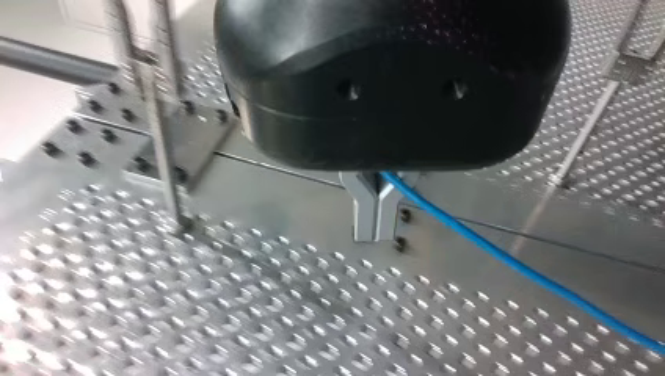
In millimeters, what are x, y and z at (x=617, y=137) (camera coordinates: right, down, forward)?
(283, -67, 485)

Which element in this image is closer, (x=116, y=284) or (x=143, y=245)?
(x=116, y=284)

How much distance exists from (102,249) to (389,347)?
0.192 metres

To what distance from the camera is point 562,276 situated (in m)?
0.348

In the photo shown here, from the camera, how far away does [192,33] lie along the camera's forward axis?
51.5 centimetres

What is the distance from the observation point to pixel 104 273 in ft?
0.971

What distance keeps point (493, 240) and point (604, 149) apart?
19.3cm

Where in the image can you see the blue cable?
(521, 268)

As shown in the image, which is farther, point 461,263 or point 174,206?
point 461,263

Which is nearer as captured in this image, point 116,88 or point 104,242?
point 104,242

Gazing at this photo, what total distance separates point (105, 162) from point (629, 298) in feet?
1.308

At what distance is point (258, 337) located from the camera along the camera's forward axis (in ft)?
0.916

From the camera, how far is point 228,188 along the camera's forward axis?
0.362 m

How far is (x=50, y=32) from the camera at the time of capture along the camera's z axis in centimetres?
171.2

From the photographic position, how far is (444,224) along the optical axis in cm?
36.6

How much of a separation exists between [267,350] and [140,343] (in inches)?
2.76

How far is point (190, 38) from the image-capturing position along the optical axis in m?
0.507

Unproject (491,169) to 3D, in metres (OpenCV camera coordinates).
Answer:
(0.136, -0.029, 0.423)
